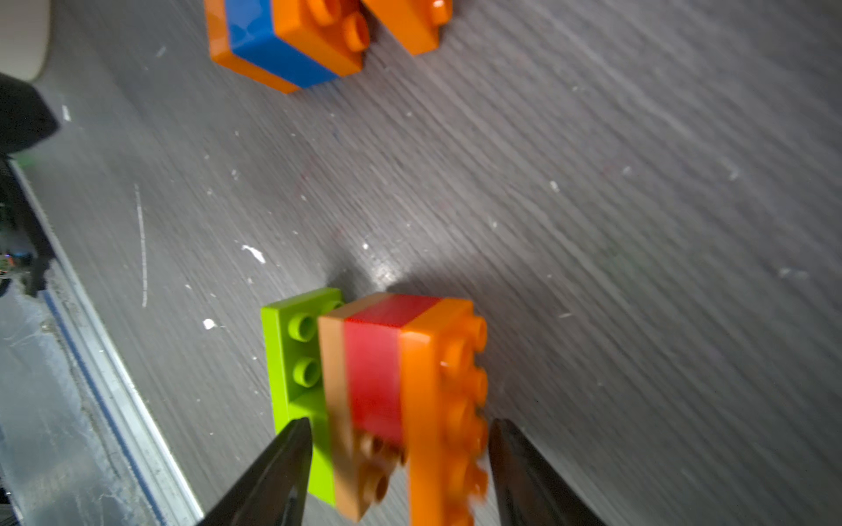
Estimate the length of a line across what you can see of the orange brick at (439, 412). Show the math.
Actual span ≈ 2.0 cm
Edge pixels: (402, 412), (476, 412)
Apparent span = 476 − 402 = 74 px
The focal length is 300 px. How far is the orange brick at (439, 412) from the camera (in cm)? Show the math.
Depth = focal length × actual span / apparent span = 300 × 2.0 / 74 = 8.1 cm
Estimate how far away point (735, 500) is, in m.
0.078
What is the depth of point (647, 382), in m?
0.083
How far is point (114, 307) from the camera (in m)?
0.235
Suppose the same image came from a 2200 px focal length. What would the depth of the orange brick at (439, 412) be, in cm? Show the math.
Depth = focal length × actual span / apparent span = 2200 × 2.0 / 74 = 59.5 cm
